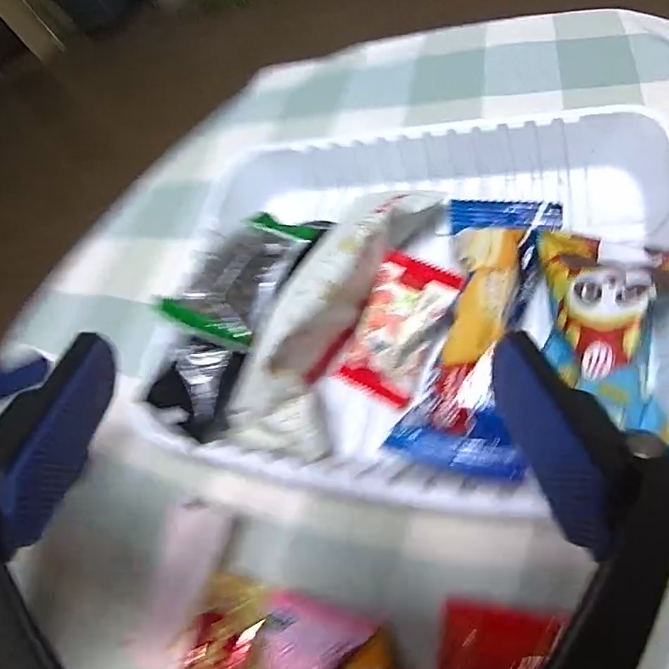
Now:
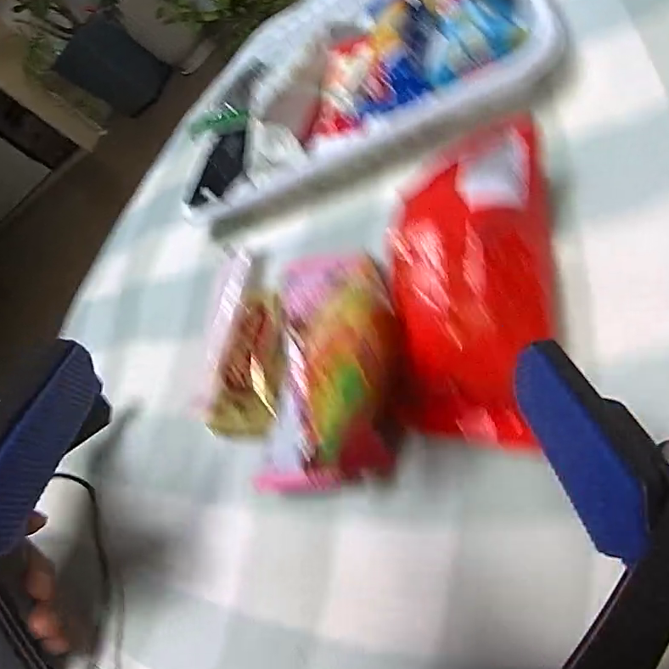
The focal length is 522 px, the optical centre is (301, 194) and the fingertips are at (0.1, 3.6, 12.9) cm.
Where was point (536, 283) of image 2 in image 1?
out of view
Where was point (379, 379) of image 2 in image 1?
out of view
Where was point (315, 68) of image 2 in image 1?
[358, 284]
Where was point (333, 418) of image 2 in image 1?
out of view
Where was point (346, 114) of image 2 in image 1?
[385, 373]
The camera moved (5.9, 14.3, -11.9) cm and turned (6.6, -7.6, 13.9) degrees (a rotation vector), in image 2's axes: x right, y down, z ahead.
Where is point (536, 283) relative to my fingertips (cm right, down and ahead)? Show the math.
Match in image 1: out of view, so can't triangulate
Depth ≈ 16.8 cm
Right of the camera ≈ 8.2 cm
Down from the camera ≈ 3.1 cm
Offset = (right, down, depth) − fingertips = (8.2, 3.1, 16.8) − (0.1, 3.6, 12.9) = (8.1, -0.5, 3.9) cm
Would the fingertips close on that exact spot? no
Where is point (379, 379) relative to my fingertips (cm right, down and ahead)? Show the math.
Match in image 1: out of view, so can't triangulate
Depth ≈ 17.2 cm
Right of the camera ≈ 2.7 cm
Down from the camera ≈ 6.4 cm
Offset = (right, down, depth) − fingertips = (2.7, 6.4, 17.2) − (0.1, 3.6, 12.9) = (2.6, 2.8, 4.3) cm
Would the fingertips close on that exact spot? no
